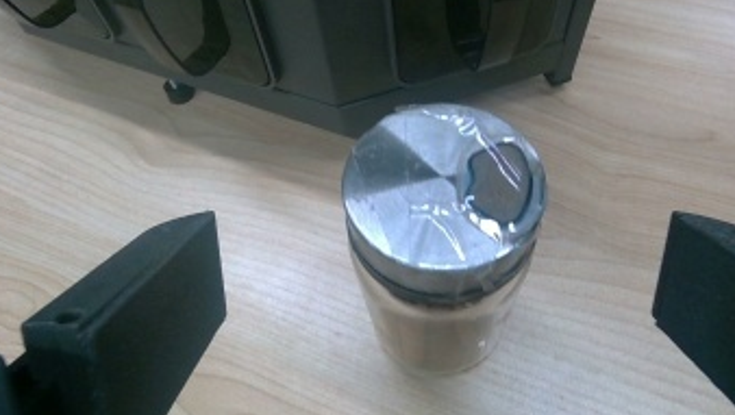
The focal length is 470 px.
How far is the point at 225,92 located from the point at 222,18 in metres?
0.060

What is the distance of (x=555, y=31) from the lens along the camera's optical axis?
229 millimetres

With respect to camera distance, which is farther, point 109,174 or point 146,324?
point 109,174

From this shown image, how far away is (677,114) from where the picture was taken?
0.245 m

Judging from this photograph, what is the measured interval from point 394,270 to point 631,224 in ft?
0.507

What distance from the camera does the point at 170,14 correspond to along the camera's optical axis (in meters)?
0.194

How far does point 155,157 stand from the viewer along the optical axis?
0.275 m

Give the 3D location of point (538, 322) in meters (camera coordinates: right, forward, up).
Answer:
(0.073, 0.198, -0.049)

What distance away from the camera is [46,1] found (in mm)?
252

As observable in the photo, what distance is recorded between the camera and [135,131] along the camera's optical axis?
288 millimetres

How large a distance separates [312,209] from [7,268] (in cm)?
15.6

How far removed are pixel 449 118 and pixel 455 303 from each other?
0.165ft

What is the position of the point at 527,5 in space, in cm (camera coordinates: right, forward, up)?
(6.1, 17.5, 7.7)

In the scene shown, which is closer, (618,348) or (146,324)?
(146,324)

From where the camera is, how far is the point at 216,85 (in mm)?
262

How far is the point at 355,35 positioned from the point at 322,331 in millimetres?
126

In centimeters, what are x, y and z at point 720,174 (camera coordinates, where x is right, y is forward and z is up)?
(17.6, 22.3, 1.6)

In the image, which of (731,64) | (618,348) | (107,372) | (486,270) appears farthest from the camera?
(731,64)

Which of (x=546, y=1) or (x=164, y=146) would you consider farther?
(x=164, y=146)

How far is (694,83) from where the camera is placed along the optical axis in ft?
0.836

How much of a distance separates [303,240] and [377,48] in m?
0.097

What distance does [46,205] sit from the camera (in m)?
0.267

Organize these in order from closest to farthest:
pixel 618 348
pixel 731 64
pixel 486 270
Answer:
1. pixel 486 270
2. pixel 618 348
3. pixel 731 64
